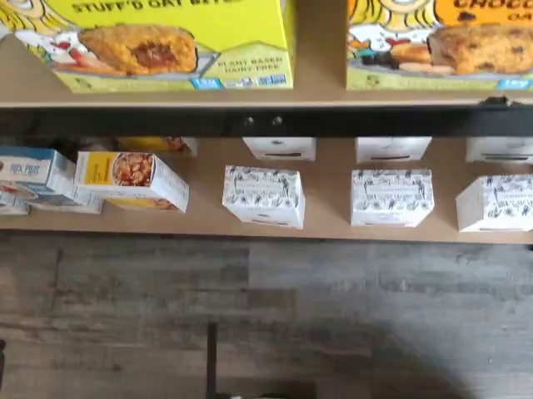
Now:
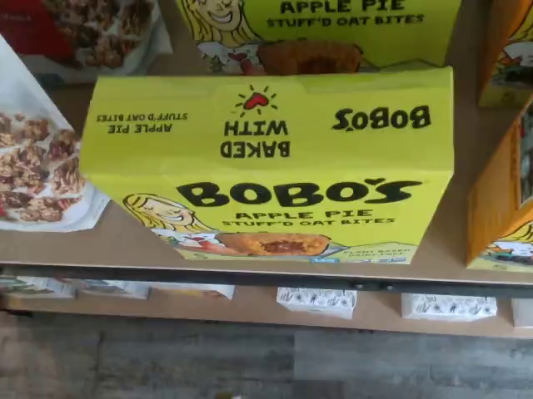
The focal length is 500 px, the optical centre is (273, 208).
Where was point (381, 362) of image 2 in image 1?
[333, 271]
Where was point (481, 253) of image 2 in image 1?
[348, 57]
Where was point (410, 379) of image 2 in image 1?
[359, 285]
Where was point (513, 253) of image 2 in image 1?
[372, 47]
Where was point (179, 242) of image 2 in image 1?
[51, 56]
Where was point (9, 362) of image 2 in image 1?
out of view
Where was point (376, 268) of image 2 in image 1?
[262, 94]
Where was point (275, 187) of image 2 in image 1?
out of view
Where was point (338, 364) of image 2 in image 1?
[291, 273]
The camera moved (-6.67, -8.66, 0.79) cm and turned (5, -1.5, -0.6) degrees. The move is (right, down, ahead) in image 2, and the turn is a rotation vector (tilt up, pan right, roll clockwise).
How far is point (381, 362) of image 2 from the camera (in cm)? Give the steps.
In image 1: (333, 271)
Lens distortion: small
Corrected for the turn = (333, 271) rotated by (-5, 1.5, 0.6) degrees = (346, 317)
Parallax in y = 317 - 362 = -45 px
Pixels from centre = 317 - 208 = 109 px
Depth = (focal length · move down - pixels from centre · move ahead) / parallax = (500 · (-8.66) - 109 · 0.79) / (-45) = (-4330 - 86.11) / (-45) = -4416.11 / (-45) = 98.1 cm
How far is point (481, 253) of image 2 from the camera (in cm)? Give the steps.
In image 1: (348, 57)
Lens distortion: small
Corrected for the turn = (348, 57) rotated by (-5, 1.5, 0.6) degrees = (361, 104)
Parallax in y = 104 - 253 = -149 px
Pixels from centre = 104 - 208 = -104 px
Depth = (focal length · move down - pixels from centre · move ahead) / parallax = (500 · (-8.66) - (-104) · 0.79) / (-149) = (-4330 - (-82.16)) / (-149) = -4247.84 / (-149) = 28.5 cm
